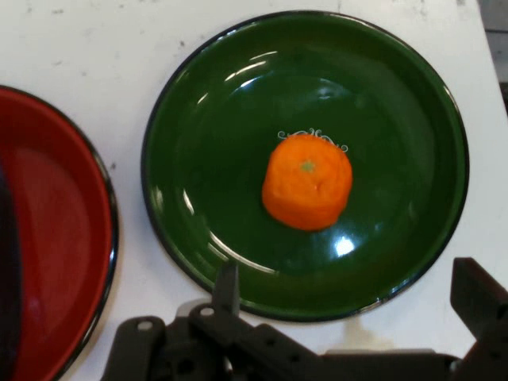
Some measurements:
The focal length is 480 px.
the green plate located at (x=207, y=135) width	22.4 centimetres.
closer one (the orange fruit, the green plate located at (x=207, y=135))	The orange fruit.
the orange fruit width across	5.7 centimetres.
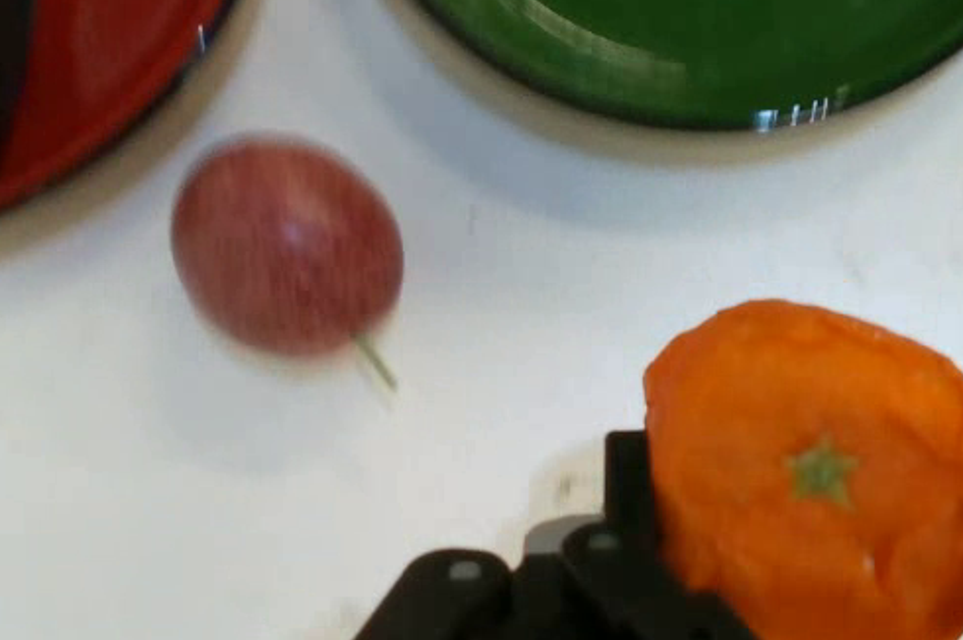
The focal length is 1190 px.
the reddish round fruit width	6.5 centimetres.
